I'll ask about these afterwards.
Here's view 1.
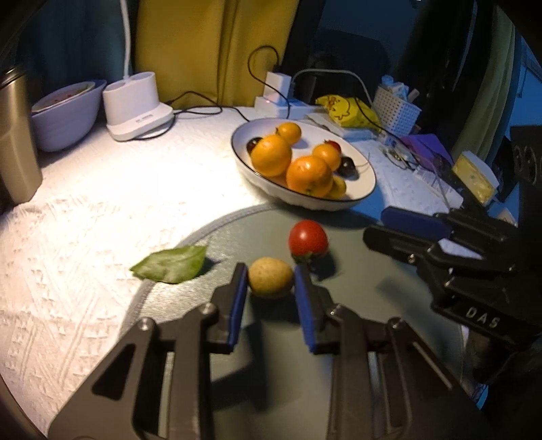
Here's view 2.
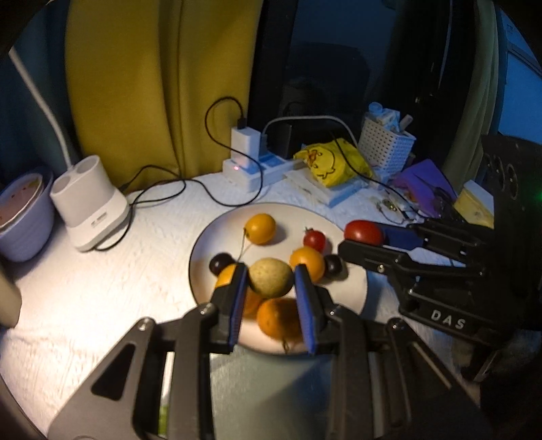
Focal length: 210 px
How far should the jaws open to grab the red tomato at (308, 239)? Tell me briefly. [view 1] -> In reality, the red tomato at (308, 239) is 2.9 centimetres wide.
